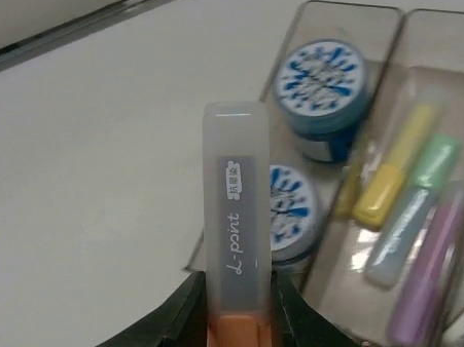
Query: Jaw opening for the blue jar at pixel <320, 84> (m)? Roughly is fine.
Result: about 0.06 meters
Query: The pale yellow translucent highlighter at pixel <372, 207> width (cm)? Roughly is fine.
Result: about 2 centimeters
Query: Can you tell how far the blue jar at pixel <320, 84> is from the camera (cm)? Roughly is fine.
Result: about 27 centimeters
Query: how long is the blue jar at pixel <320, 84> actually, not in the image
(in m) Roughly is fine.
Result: about 0.09 meters
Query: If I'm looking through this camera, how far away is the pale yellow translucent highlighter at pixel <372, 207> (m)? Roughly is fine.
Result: about 0.29 meters
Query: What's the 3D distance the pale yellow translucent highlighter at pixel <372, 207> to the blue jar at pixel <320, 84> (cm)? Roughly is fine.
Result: about 9 centimeters
